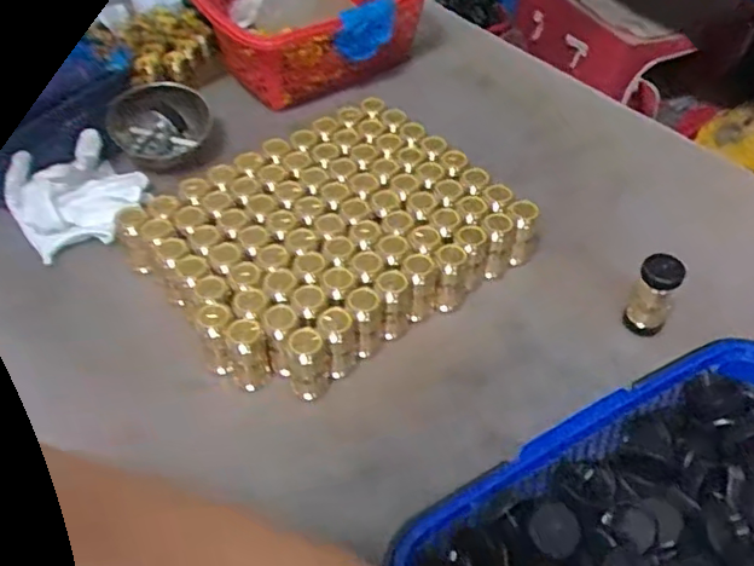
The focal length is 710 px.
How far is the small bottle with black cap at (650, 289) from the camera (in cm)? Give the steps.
Edges: (670, 254), (636, 334)
Real size ≈ 7.7 cm
Apparent size = √((670 − 636)² + (334 − 254)²) = 87 px
Distance from the camera = focal length × real size / apparent size = 710 × 7.7 / 87 = 62.8 cm
